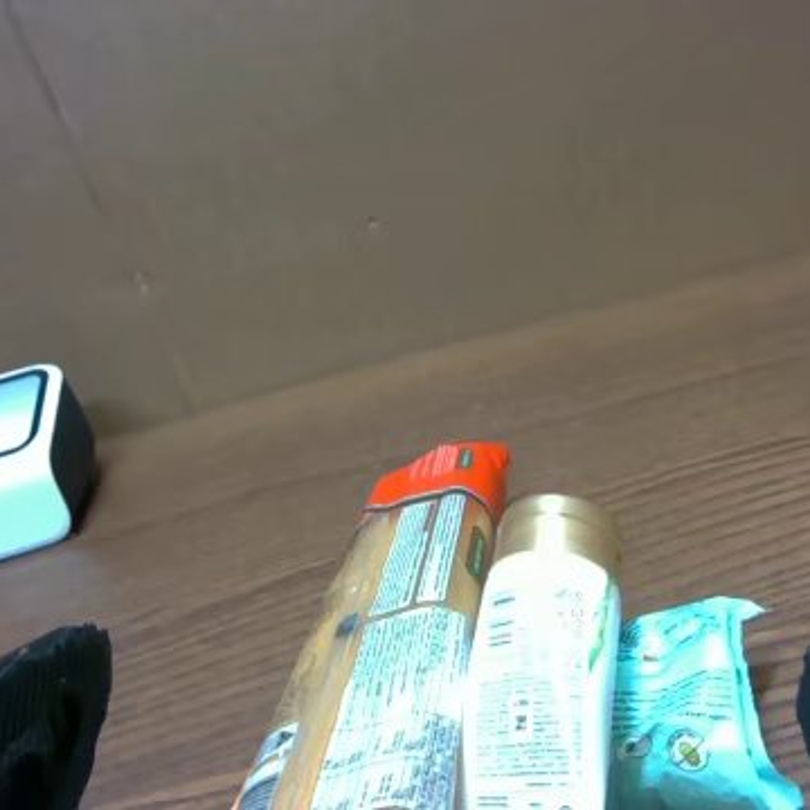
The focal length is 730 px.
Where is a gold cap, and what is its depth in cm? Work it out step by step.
Location: (547, 520)
Opposite edges: (503, 524), (619, 542)
Span in pixels = √((619 − 503)² + (542 − 524)²) = 117 px
Actual span ≈ 4.3 cm
Distance from the camera = focal length × actual span / span in pixels = 730 × 4.3 / 117 = 26.8 cm
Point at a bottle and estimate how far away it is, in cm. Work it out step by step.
Location: (547, 622)
Opposite edges: (473, 649), (614, 659)
Span in pixels = √((614 − 473)² + (659 − 649)²) = 141 px
Actual span ≈ 4.6 cm
Distance from the camera = focal length × actual span / span in pixels = 730 × 4.6 / 141 = 23.8 cm
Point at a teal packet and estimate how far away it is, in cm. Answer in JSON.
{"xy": [689, 750], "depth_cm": 23.1}
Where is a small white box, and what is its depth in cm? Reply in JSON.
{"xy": [3, 487], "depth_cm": 47.1}
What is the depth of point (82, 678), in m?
0.090
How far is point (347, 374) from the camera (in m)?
0.629
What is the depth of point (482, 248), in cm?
60.3
